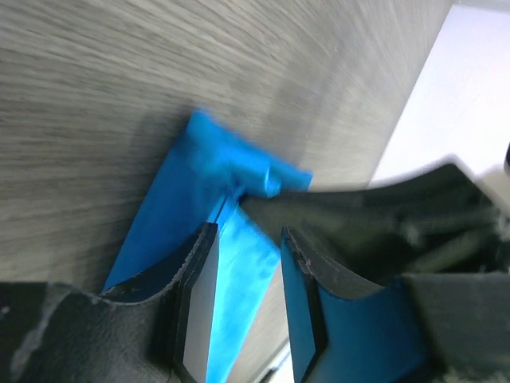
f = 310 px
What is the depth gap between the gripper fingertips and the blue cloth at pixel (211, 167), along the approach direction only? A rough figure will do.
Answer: Around 1 centimeter forward.
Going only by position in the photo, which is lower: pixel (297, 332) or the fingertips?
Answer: In the photo, pixel (297, 332) appears lower than the fingertips.
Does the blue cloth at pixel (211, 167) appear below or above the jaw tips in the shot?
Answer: The blue cloth at pixel (211, 167) appears above the jaw tips in the shot.
